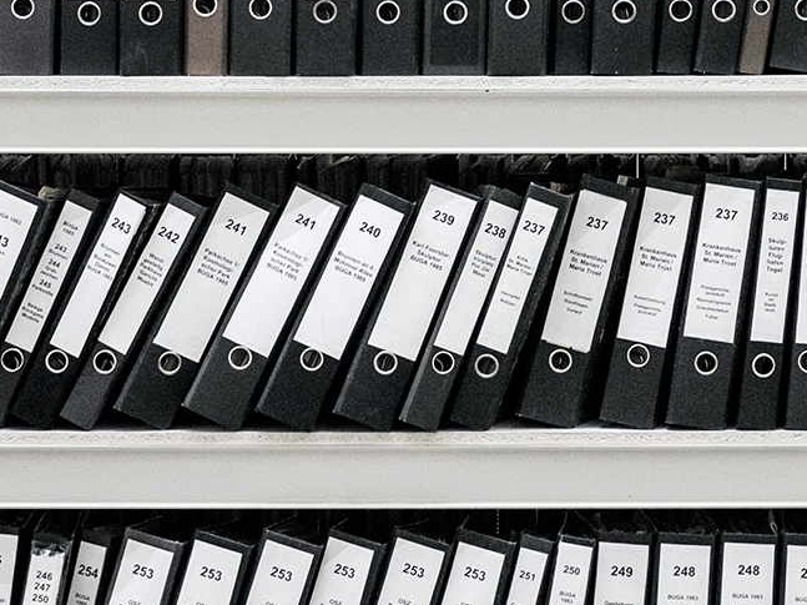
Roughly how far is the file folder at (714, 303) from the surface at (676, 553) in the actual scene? 0.32 meters.
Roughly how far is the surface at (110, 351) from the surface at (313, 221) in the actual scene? 0.30 meters.
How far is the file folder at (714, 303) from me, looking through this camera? 2.24 meters.
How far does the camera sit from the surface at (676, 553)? 2.26 meters.
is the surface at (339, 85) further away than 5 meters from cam No.
